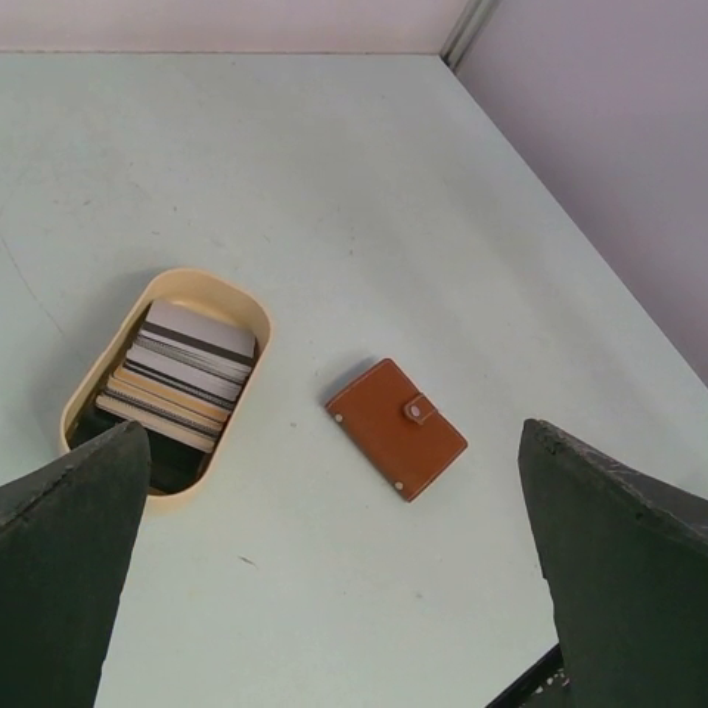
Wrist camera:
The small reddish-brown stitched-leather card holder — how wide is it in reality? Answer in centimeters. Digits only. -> 10.3
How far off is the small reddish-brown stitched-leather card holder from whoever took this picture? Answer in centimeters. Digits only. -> 52.6
